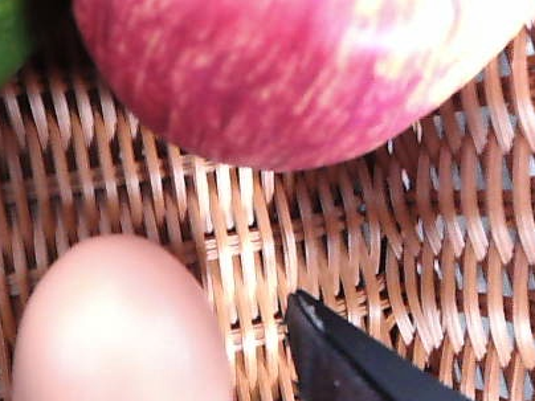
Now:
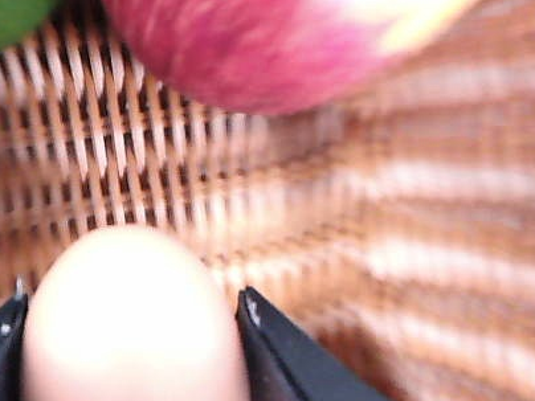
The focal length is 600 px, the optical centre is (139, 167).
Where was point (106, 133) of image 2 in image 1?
[97, 184]
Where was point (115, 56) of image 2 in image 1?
[106, 101]
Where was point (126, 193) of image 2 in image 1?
hidden
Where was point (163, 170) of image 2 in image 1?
[162, 224]
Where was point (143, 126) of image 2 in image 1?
[139, 176]
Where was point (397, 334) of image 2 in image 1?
out of view
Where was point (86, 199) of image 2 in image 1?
hidden
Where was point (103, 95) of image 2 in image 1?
[94, 144]
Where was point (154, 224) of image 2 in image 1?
hidden
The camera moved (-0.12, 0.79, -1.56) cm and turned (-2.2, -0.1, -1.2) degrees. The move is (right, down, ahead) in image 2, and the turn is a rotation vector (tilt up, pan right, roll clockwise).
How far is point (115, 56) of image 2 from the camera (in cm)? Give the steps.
In image 1: (106, 101)
Lens distortion: small
With the camera's turn undone = (106, 101) rotated by (2.2, 0.1, 1.2) degrees = (109, 77)
Shift in y = 77 - 56 = 21 px
Pixels from centre = 77 - 167 = -90 px
Depth = (focal length * move down - pixels from centre * move ahead) / shift = (600 * 0.79 - (-90) * (-1.56)) / 21 = (474 - 140.4) / 21 = 333.6 / 21 = 15.9 cm
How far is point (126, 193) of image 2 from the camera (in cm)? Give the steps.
In image 1: hidden, so can't triangulate
Estimated depth ≈ 16.2 cm
